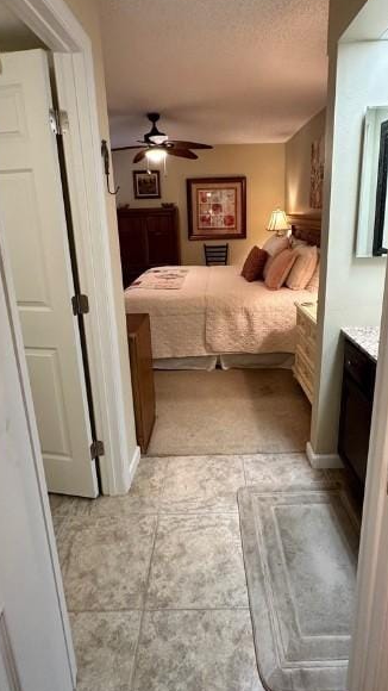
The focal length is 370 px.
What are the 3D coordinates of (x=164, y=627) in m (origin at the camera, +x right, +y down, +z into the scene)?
(-0.10, 1.01, 1.46)

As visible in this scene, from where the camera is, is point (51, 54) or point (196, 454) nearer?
point (51, 54)

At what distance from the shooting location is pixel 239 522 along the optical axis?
1.88 metres

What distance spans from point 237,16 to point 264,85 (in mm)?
1167

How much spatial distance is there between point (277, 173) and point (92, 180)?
4.84 m

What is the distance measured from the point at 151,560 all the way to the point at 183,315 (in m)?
1.95

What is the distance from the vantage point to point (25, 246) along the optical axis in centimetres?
159

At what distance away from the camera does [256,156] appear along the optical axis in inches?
216

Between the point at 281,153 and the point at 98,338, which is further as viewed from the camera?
the point at 281,153

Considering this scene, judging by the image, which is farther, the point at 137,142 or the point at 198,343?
the point at 137,142

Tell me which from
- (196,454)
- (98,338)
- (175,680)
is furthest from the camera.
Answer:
(196,454)

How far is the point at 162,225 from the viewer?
5665 millimetres

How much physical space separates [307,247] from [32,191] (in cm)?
279

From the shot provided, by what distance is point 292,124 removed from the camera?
4146 millimetres

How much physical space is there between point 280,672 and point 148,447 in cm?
135

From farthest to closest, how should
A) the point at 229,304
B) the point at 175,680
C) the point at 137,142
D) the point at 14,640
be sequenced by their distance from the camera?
the point at 137,142 → the point at 229,304 → the point at 175,680 → the point at 14,640

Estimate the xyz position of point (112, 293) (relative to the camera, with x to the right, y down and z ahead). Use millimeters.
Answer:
(-393, -263, 1771)

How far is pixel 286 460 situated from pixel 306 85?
289cm

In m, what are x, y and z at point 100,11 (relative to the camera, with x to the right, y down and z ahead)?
(-0.47, -1.70, 1.69)

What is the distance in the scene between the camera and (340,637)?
1.40m

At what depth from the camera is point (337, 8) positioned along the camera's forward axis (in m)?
1.41

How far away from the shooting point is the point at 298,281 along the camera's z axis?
10.9ft

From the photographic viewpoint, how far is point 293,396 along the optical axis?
296 cm
